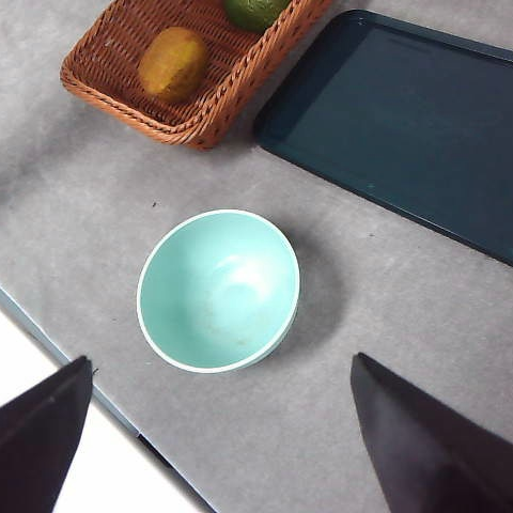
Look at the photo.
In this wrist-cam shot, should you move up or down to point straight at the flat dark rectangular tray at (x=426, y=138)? up
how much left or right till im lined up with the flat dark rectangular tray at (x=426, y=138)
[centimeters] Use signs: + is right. +16.3
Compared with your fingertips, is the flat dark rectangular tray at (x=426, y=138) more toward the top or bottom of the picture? top
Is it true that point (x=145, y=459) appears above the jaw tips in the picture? no
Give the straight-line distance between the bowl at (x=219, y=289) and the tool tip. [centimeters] 26.8
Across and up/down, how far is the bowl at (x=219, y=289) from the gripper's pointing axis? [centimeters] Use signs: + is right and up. -0.2, -9.5
